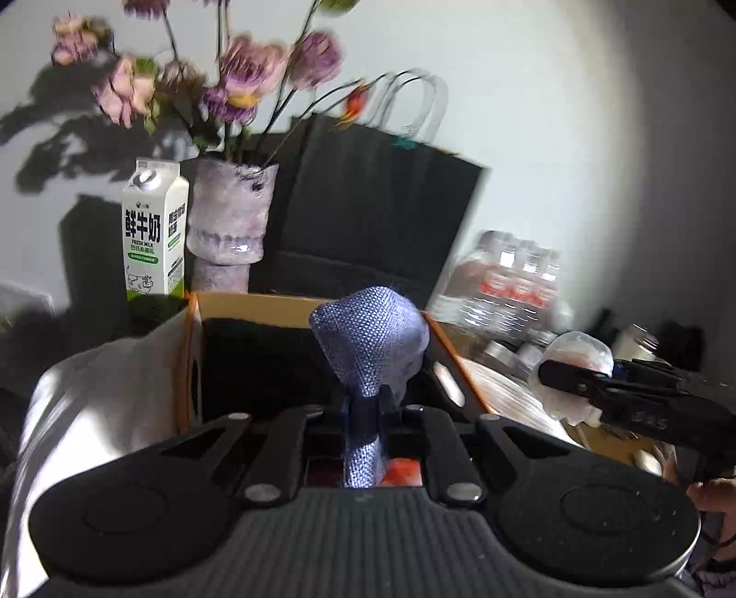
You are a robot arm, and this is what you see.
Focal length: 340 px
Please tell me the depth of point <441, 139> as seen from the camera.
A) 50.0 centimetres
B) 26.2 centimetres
A) 50.0 centimetres
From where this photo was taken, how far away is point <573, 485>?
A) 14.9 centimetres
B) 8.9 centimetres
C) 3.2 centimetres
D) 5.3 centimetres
D) 5.3 centimetres
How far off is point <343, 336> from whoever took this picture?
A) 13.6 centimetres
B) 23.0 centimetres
A) 13.6 centimetres
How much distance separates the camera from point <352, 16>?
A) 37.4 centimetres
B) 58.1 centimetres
A) 37.4 centimetres
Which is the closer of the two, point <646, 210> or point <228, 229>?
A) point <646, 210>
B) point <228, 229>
B) point <228, 229>
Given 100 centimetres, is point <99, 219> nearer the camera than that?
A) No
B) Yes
B) Yes
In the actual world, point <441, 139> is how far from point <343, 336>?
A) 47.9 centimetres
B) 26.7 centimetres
A) 47.9 centimetres
